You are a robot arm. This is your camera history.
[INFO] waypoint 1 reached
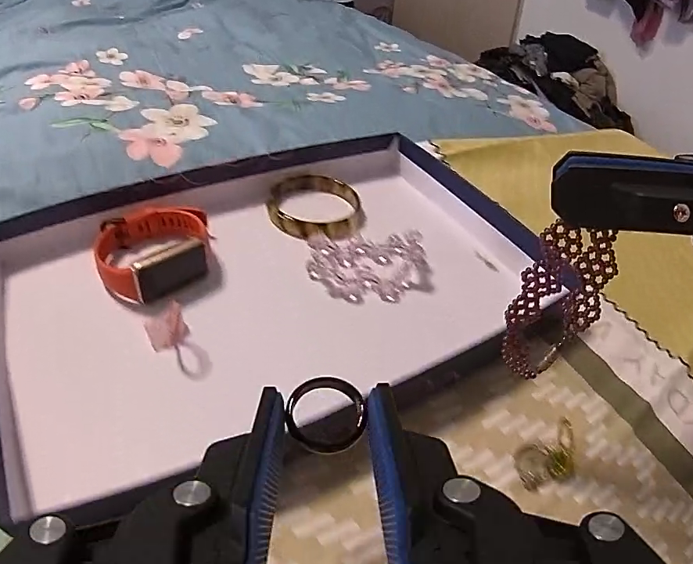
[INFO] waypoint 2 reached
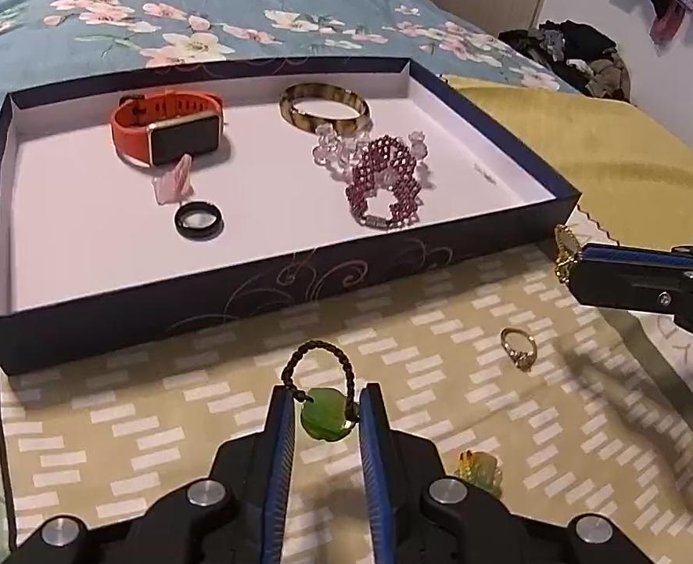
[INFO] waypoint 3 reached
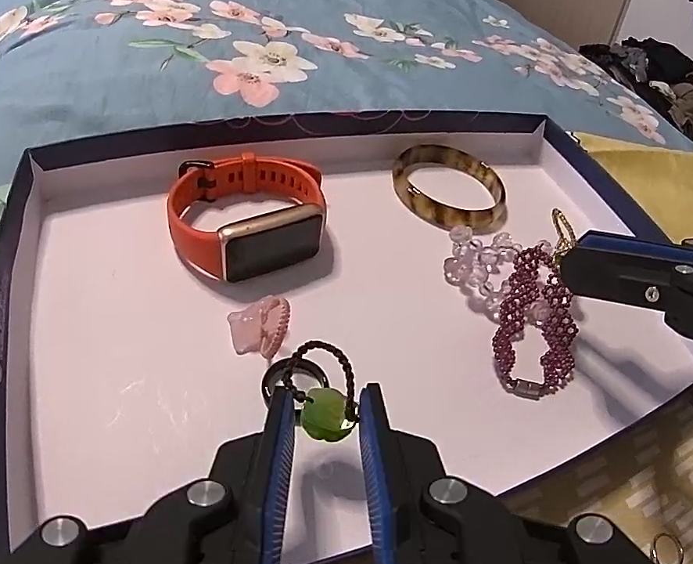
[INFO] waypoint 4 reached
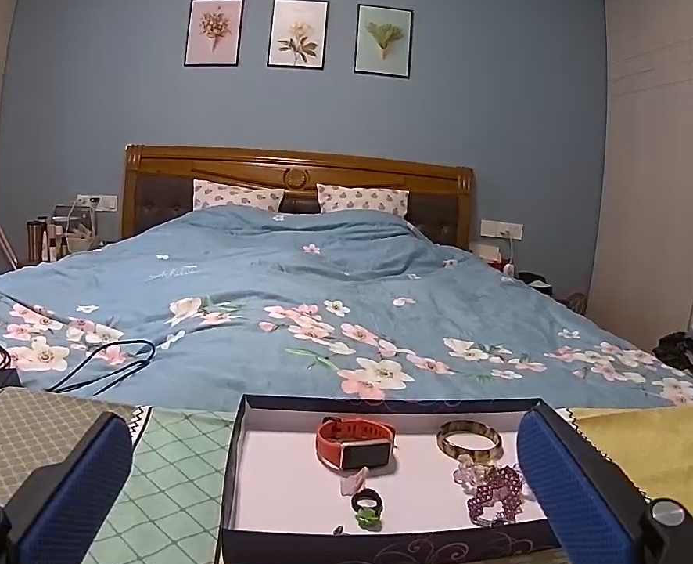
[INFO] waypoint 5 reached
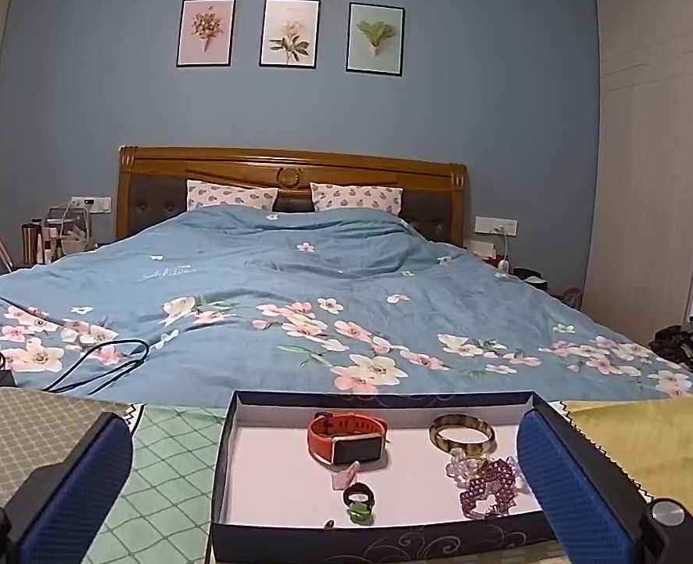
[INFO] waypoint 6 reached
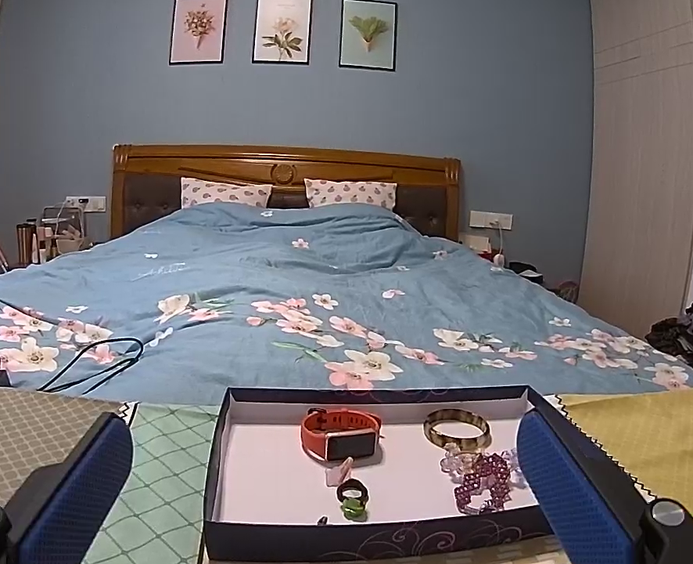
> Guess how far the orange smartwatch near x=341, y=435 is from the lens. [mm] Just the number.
366
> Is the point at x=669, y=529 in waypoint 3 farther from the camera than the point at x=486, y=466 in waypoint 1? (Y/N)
N.
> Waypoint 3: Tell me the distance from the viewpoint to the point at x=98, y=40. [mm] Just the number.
420
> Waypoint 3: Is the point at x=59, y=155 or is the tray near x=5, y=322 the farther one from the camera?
point at x=59, y=155
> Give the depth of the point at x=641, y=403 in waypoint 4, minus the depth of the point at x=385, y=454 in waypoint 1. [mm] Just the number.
614
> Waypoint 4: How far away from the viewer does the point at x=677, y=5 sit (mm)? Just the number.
1706
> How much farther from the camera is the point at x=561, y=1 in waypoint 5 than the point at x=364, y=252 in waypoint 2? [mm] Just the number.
2176
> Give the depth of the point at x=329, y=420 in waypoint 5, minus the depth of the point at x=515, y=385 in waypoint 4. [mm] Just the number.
-370
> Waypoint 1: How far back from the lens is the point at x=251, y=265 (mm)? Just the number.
271
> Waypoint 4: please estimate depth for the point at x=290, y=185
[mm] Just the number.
2362
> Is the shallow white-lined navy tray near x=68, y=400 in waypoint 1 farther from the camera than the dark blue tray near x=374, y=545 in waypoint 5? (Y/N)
N.
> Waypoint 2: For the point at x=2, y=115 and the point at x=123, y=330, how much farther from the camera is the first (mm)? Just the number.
51
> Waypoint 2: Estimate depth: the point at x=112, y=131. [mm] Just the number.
238
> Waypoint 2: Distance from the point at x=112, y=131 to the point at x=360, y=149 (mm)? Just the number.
149
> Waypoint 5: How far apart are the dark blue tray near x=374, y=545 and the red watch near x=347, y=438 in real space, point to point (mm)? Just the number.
117
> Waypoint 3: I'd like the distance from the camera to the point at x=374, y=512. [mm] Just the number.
87
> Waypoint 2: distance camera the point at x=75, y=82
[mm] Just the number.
247
